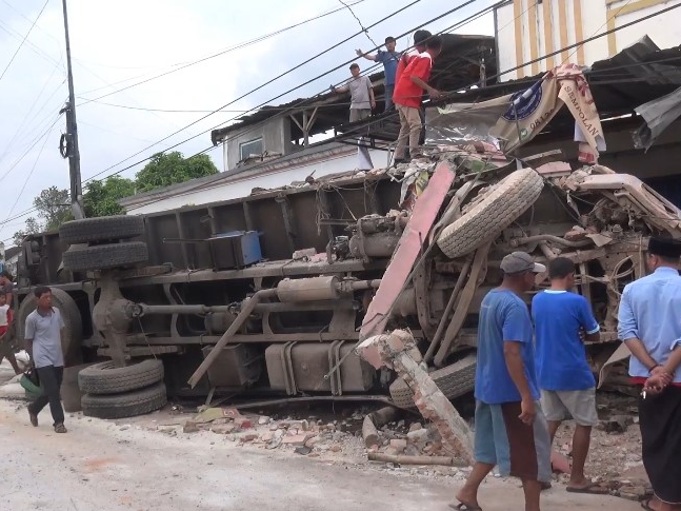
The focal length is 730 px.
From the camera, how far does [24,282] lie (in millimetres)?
11342

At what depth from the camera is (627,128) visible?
34.8ft

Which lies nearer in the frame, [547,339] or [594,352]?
[547,339]

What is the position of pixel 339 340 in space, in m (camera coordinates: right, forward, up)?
(-0.01, 7.71, -0.90)

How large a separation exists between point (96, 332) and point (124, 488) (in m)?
4.09

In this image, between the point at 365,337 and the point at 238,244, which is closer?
the point at 365,337

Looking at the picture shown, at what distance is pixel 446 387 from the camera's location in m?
6.45

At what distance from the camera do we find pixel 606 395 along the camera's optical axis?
6863 mm

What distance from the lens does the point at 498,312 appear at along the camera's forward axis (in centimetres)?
425

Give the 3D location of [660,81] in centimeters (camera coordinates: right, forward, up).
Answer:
(353, 824, 192)

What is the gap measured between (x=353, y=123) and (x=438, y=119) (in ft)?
7.49

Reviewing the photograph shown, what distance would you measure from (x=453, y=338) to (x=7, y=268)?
2359 centimetres

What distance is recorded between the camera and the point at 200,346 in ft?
29.5

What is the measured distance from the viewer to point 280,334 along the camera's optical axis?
8.11 meters

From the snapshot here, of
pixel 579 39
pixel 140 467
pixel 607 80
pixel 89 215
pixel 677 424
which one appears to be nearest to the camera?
pixel 677 424

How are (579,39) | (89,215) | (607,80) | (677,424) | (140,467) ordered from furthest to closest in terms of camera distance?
1. (89,215)
2. (579,39)
3. (607,80)
4. (140,467)
5. (677,424)

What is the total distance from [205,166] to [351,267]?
19.7 metres

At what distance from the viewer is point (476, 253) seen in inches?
261

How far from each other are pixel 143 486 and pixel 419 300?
9.83 feet

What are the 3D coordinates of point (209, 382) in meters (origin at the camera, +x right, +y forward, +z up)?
(-1.56, 8.63, -1.53)

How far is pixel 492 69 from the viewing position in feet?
52.3

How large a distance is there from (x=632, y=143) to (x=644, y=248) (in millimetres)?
4861

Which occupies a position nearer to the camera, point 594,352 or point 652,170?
point 594,352
